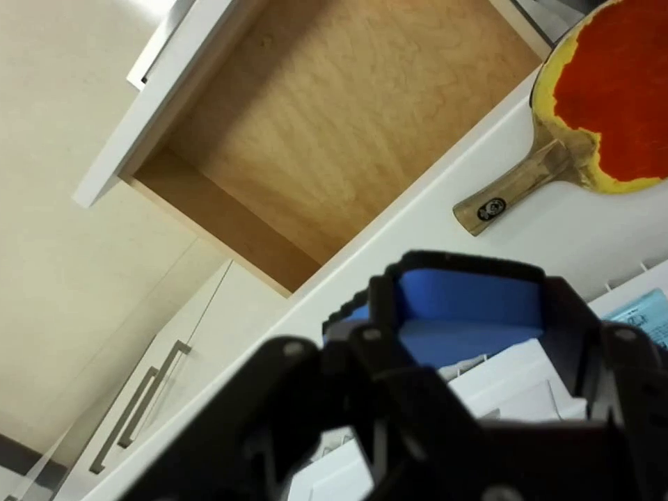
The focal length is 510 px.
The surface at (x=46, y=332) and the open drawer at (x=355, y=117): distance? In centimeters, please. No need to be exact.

Approximately 167 centimeters.

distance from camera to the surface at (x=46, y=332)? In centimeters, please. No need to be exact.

Approximately 184 centimeters.

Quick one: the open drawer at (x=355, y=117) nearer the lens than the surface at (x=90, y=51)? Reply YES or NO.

YES.

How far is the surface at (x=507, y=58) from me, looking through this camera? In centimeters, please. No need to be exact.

Approximately 53 centimeters.

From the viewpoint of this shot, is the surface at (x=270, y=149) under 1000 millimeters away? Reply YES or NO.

YES.

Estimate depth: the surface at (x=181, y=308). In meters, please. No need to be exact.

Approximately 1.57 meters.

